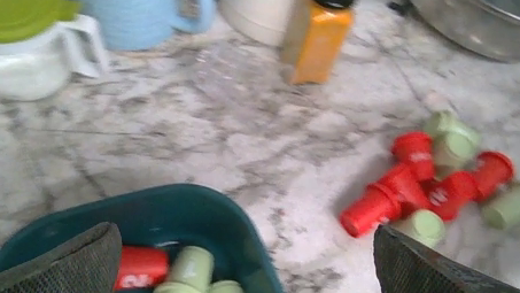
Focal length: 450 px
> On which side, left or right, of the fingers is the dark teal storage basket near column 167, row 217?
Hmm, left.
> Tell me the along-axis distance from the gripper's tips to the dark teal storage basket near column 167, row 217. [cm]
Approximately 9.8 centimeters.
